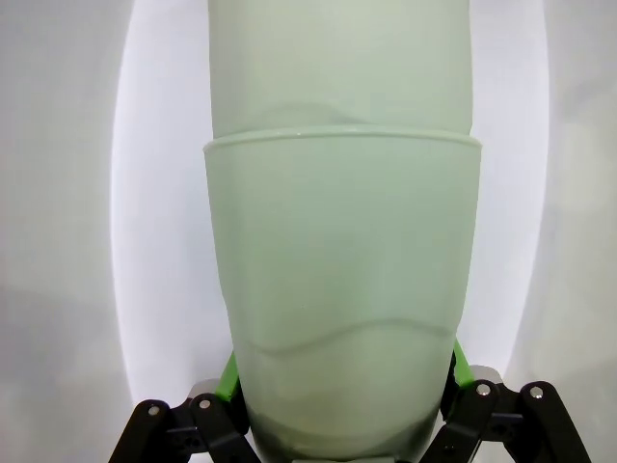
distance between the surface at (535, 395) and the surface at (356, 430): 54 mm
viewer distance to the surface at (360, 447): 85 mm
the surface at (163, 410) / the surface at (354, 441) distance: 55 mm
